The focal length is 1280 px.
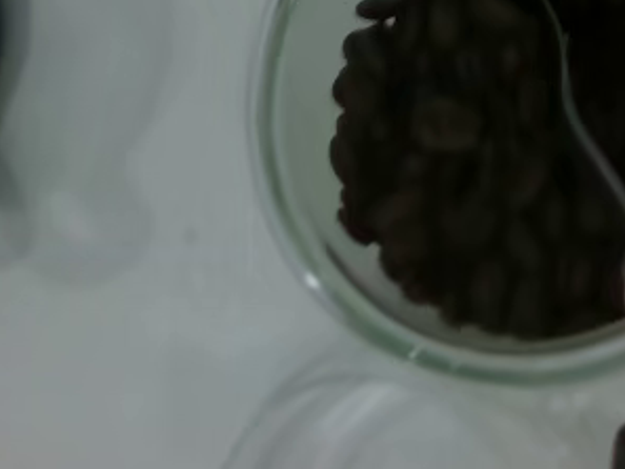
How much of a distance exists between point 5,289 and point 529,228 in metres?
0.183

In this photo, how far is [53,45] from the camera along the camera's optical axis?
337 millimetres

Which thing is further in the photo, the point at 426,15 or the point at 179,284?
the point at 179,284

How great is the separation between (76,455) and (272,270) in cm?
7.2

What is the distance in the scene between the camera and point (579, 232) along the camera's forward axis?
7.55 inches

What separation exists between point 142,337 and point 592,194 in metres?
0.151

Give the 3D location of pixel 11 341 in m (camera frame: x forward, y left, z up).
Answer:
(0.334, 0.079, -0.028)

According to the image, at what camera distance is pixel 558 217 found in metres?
0.193

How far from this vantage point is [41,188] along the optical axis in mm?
334

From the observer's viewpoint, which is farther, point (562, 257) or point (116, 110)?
point (116, 110)

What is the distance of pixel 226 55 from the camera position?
12.18 inches

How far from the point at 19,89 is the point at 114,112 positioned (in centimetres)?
3.4

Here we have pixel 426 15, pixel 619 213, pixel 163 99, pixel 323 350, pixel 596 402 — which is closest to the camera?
pixel 619 213

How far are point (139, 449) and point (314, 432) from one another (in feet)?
0.161

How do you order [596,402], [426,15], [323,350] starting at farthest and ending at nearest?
[323,350] > [596,402] > [426,15]

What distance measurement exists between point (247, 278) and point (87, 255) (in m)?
0.049

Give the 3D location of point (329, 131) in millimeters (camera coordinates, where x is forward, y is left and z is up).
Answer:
(221, -3, 18)

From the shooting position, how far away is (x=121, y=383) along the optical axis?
316 mm

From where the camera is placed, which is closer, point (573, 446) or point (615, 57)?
point (615, 57)

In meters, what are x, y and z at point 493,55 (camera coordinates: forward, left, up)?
(0.203, -0.029, 0.028)

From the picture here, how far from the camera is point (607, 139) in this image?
197 millimetres

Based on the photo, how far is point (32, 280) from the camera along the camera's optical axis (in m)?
0.332

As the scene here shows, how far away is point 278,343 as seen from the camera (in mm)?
295
